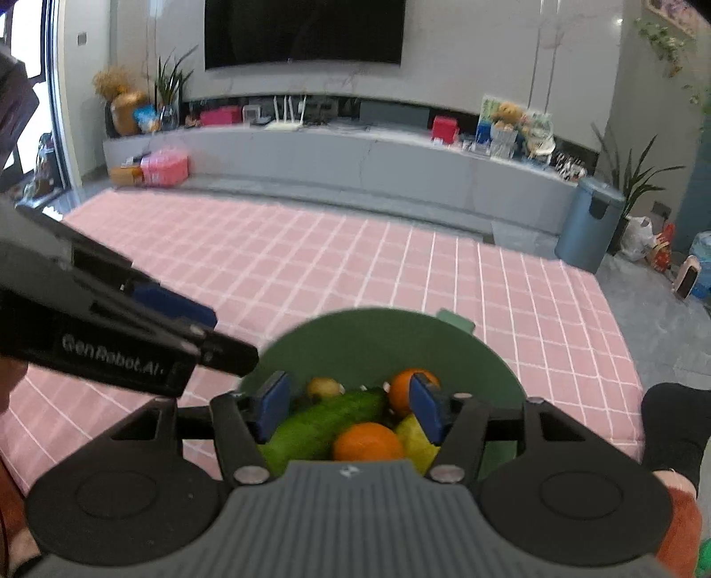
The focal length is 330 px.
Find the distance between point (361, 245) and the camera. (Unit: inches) 19.5 inches
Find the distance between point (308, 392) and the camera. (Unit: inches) 10.2 inches
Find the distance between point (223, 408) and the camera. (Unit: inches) 3.4 inches
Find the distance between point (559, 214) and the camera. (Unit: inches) 56.6 inches
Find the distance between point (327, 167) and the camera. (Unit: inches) 66.1 inches
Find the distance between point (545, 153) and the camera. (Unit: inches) 55.3 inches
